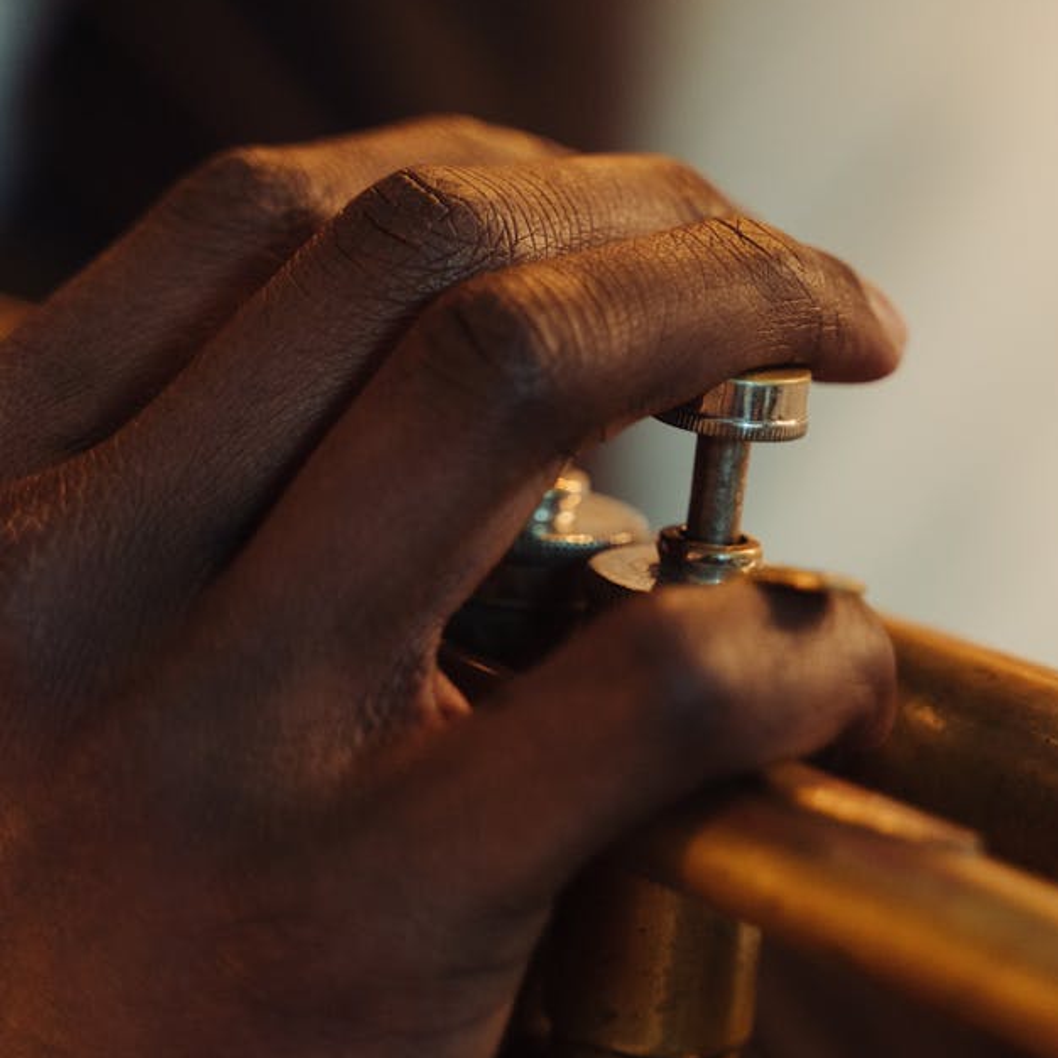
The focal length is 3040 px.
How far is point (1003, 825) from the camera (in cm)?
31.0
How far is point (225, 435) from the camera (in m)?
0.294
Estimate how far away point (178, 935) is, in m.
0.284
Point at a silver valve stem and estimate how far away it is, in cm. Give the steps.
Pixel: (714, 485)
Edges: (600, 604), (785, 369)
Size in pixels = sqrt((785 - 600)^2 + (604 - 369)^2) = 299 px
Real size ≈ 2.9 cm
Distance from the camera = focal length * real size / size in pixels = 3040 * 2.9 / 299 = 29.5 cm
